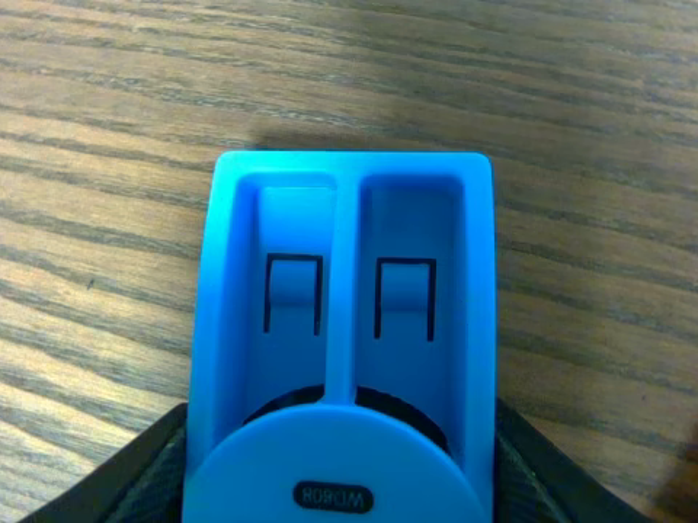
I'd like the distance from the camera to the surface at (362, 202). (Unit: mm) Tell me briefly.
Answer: From where the picture was taken, the surface at (362, 202) is about 90 millimetres away.
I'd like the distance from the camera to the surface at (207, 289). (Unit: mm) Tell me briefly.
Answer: From where the picture was taken, the surface at (207, 289) is about 83 millimetres away.
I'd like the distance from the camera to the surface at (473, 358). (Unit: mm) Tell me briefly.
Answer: From where the picture was taken, the surface at (473, 358) is about 79 millimetres away.
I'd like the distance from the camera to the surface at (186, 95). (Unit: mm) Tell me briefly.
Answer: From where the picture was taken, the surface at (186, 95) is about 113 millimetres away.
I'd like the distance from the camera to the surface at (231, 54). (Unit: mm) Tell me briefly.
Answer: From where the picture was taken, the surface at (231, 54) is about 113 millimetres away.
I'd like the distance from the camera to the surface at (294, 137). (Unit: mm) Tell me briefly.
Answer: From where the picture was taken, the surface at (294, 137) is about 110 millimetres away.
